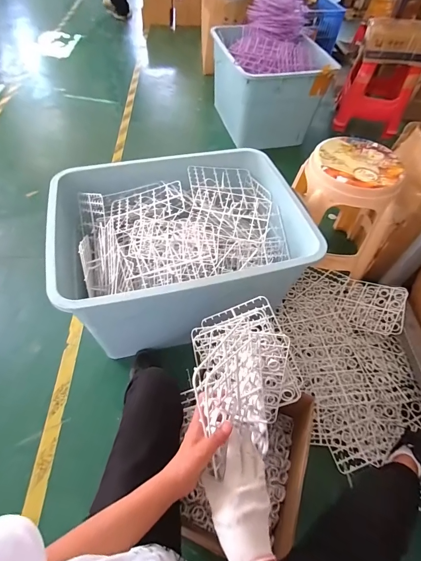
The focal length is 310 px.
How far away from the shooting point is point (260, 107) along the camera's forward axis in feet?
5.66

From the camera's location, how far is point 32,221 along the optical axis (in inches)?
58.36

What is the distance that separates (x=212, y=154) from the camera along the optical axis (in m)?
1.08

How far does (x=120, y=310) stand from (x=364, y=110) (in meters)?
2.11

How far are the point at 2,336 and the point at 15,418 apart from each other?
12.09 inches

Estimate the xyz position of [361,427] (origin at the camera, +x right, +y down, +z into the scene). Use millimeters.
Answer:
(445, 433, 962)

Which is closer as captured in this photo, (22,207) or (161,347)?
(161,347)

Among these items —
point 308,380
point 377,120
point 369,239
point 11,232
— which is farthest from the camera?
point 377,120

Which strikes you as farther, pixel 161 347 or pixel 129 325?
pixel 161 347

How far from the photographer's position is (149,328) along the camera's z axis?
106.6 cm

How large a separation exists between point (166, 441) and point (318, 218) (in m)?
0.82

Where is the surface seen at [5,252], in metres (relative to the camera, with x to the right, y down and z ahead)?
(-0.936, -0.129, 1.365)

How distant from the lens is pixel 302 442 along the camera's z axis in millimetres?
699

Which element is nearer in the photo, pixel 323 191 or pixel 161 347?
pixel 323 191

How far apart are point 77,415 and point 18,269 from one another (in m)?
0.67

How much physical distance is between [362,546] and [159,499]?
38.1 cm

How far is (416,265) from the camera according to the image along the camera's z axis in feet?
3.56

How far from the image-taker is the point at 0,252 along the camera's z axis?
1358 mm

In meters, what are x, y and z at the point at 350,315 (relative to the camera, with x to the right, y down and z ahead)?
(0.506, 0.124, 1.162)

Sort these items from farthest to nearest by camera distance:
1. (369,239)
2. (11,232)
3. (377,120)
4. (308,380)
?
1. (377,120)
2. (11,232)
3. (369,239)
4. (308,380)

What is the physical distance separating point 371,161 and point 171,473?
3.538ft

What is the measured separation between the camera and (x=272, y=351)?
699mm

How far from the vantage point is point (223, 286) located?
1271 mm
